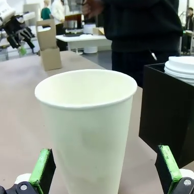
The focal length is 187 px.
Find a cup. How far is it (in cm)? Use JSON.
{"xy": [88, 132], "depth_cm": 13.3}
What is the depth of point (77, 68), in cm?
80.2
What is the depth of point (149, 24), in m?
0.606
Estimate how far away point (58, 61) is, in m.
0.807
